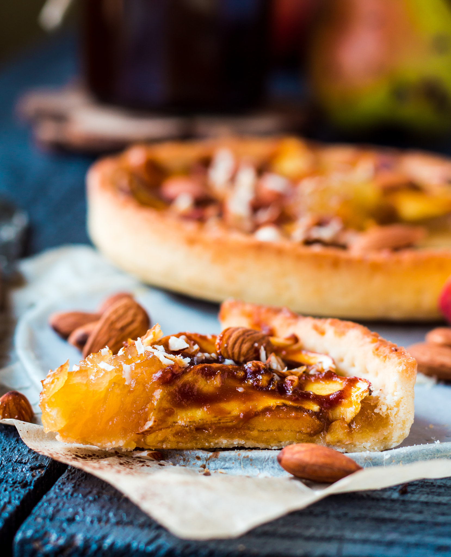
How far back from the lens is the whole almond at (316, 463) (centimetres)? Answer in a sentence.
In this image, the depth of the whole almond at (316, 463) is roughly 26.2 centimetres.
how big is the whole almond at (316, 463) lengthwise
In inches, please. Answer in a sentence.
In real life, the whole almond at (316, 463) is about 0.9 inches long.
